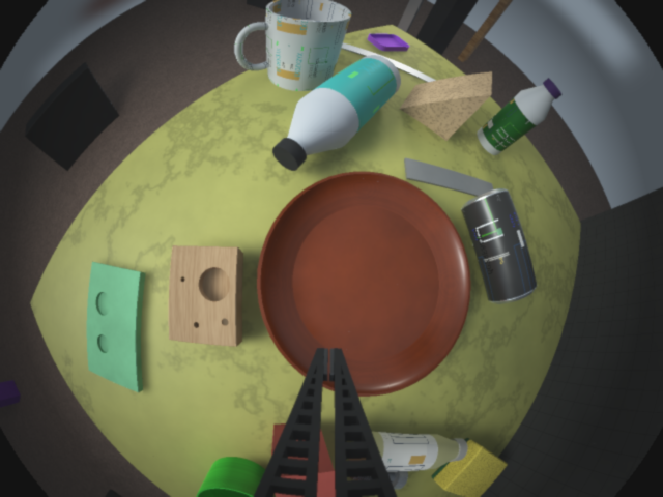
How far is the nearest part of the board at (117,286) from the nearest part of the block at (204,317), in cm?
4.4cm.
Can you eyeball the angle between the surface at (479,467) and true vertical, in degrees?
90 deg.
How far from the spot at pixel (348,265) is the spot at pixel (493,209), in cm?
16.5cm.
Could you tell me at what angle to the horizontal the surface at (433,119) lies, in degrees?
90 deg.
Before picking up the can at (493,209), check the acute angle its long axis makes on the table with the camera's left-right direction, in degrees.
74 deg.
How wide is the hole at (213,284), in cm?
2.8cm.
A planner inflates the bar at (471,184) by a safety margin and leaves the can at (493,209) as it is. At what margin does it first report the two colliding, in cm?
1.6cm.
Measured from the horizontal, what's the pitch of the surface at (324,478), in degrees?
0 deg.
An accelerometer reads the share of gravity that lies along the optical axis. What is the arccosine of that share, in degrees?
16 deg.
